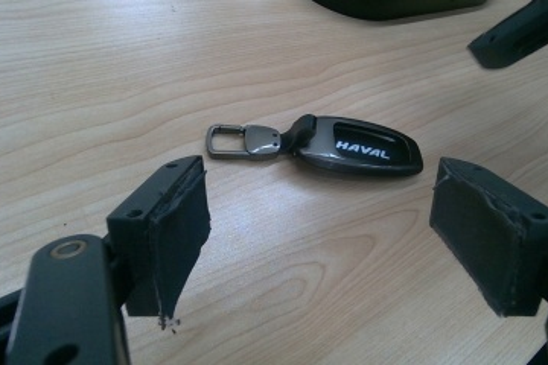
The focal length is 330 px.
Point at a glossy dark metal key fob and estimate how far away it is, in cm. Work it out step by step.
Pixel: (343, 145)
Edge pixels: (209, 129), (420, 154)
Span in the image = √((420 - 209)² + (154 - 129)²) = 212 px
Actual span ≈ 13.3 cm
Distance from the camera = focal length × actual span / span in the image = 330 × 13.3 / 212 = 20.7 cm
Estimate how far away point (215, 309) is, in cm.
15.0
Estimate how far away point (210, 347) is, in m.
0.142
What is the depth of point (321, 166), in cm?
19.1
